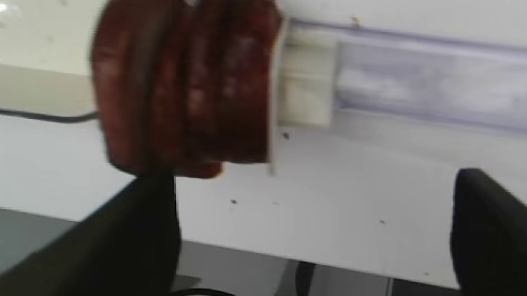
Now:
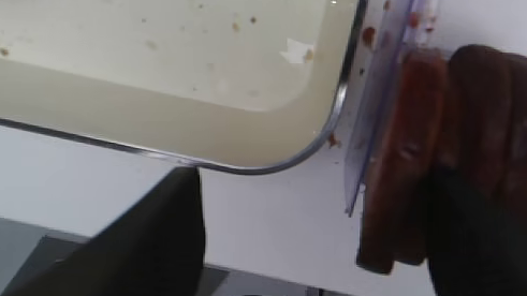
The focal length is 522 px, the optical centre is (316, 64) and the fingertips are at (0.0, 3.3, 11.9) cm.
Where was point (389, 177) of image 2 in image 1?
[96, 79]
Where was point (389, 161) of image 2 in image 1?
[94, 65]
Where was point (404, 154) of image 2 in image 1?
[103, 58]
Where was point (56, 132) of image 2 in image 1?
out of view
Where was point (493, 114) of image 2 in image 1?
[199, 27]
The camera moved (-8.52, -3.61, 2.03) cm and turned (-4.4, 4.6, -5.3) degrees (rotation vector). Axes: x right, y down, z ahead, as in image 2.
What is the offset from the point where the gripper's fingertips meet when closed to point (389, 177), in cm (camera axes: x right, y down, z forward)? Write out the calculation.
Match in image 1: (96, 79)
Lens distortion: small
Without the rotation = (96, 79) rotated by (4.4, -4.6, 5.3) degrees = (46, 16)
Parallax in x = 46 - 389 = -343 px
Pixels from centre = 46 - 316 = -270 px
Depth = (focal length × move right - pixels from centre × move ahead) / parallax = (522 × (-8.52) - (-270) × 2.03) / (-343) = (-4447.44 - (-548.1)) / (-343) = -3899.34 / (-343) = 11.4 cm
Right of the camera = (x - centre x) × depth / focal length = (389 - 316) × 11.4 / 522 = 1.6 cm
Down from the camera = (y - centre y) × depth / focal length = (177 - 64) × 11.4 / 522 = 2.5 cm
Offset = (right, down, depth) - fingertips = (1.6, 2.5, 11.4) - (0.0, 3.3, 11.9) = (1.6, -0.8, -0.5) cm
Between the fingers? yes
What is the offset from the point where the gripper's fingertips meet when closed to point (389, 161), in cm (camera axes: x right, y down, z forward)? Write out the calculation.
Match in image 1: (94, 65)
Lens distortion: small
Without the rotation = (94, 65) rotated by (4.4, -4.6, 5.3) degrees = (44, 1)
Parallax in x = 44 - 389 = -345 px
Pixels from centre = 44 - 316 = -272 px
Depth = (focal length × move right - pixels from centre × move ahead) / parallax = (522 × (-8.52) - (-272) × 2.03) / (-345) = (-4447.44 - (-552.16)) / (-345) = -3895.28 / (-345) = 11.3 cm
Right of the camera = (x - centre x) × depth / focal length = (389 - 316) × 11.3 / 522 = 1.6 cm
Down from the camera = (y - centre y) × depth / focal length = (161 - 64) × 11.3 / 522 = 2.1 cm
Offset = (right, down, depth) - fingertips = (1.6, 2.1, 11.3) - (0.0, 3.3, 11.9) = (1.6, -1.2, -0.6) cm
Between the fingers? maybe
